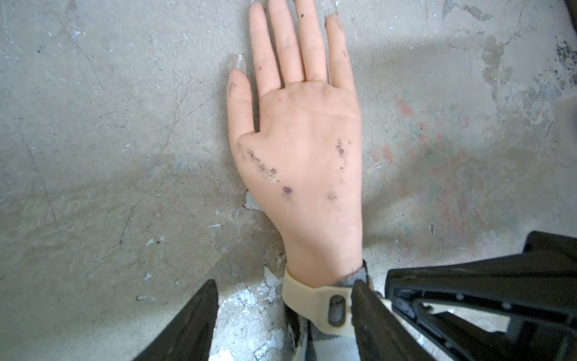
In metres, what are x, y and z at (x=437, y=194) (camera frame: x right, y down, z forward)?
(0.139, 0.015, 0.186)

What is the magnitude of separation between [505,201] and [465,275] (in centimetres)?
16.8

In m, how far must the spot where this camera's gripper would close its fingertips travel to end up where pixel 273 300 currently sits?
0.06

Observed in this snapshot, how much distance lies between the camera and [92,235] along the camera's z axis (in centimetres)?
12.7

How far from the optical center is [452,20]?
0.22 m

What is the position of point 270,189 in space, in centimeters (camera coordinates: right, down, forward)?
(-1.0, 0.6, 11.9)

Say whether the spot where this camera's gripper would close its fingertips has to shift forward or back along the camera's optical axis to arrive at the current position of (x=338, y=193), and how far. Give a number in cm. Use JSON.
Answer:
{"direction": "forward", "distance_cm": 2.2}

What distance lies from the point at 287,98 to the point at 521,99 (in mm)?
281

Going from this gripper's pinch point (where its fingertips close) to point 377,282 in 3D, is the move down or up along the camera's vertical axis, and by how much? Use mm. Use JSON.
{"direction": "down", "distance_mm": 28}

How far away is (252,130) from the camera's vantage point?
0.444 feet

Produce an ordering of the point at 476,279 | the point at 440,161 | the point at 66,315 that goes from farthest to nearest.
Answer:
the point at 440,161
the point at 66,315
the point at 476,279

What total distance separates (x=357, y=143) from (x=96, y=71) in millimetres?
186

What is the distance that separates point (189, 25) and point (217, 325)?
8.21 inches

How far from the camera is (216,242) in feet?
0.47

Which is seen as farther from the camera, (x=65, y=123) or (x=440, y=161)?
(x=440, y=161)

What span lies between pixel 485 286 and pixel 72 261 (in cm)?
22.4

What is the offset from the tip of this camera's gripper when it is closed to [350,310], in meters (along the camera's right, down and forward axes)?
(0.032, 0.011, 0.005)

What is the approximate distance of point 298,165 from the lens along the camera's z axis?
0.395 feet

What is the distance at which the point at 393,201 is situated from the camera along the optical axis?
0.17 m

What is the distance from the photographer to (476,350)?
9.8 centimetres

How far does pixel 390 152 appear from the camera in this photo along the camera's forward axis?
18.1 cm

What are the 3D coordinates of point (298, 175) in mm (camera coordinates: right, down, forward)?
(7, -1, 119)

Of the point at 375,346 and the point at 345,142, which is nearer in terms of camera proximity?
the point at 375,346

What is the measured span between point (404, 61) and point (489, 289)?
0.623 ft

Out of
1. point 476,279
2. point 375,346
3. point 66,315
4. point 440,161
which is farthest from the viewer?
point 440,161

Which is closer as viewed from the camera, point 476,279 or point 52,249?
point 476,279

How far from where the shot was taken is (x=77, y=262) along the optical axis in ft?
0.41
